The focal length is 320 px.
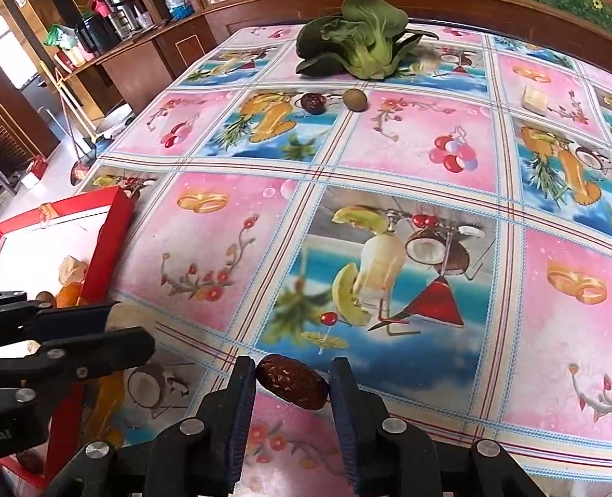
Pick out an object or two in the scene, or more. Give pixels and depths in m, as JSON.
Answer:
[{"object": "dark red date", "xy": [293, 385], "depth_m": 0.111}]

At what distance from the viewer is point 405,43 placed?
30.2 centimetres

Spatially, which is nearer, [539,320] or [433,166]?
[539,320]

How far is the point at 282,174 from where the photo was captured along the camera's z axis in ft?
0.823

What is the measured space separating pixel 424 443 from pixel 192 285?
18.2 cm

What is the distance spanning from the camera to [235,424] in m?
0.077

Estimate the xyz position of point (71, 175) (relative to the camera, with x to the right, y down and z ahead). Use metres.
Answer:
(-1.740, -0.607, 1.889)

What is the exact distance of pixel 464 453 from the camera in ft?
0.216

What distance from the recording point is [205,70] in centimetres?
42.8

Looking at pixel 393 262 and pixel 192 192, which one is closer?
pixel 393 262

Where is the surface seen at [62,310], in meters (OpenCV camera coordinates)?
(-0.118, 0.027, 0.119)

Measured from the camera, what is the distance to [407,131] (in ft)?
0.835

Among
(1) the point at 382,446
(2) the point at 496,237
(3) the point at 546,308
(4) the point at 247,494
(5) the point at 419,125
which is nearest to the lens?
(1) the point at 382,446

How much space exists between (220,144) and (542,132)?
318 millimetres

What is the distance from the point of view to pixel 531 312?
15.1 centimetres

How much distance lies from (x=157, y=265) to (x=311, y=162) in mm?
147

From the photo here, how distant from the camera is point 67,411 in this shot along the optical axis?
0.153 metres

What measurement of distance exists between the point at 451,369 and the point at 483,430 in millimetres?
38
